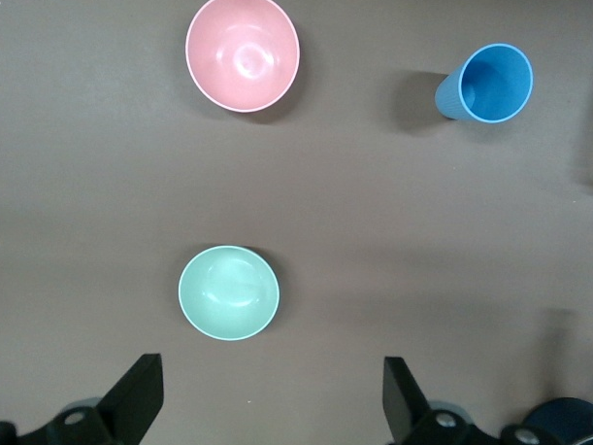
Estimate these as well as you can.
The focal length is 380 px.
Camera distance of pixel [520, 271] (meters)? Somewhere near 0.550 meters.
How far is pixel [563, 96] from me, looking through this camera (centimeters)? Close to 50.9 centimeters.
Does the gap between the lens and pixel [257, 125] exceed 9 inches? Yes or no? yes
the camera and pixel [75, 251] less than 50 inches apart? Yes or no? yes
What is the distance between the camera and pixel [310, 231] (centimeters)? Maybe 53.6 centimeters.
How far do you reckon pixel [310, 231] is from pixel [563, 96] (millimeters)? Estimated: 395 millimeters.
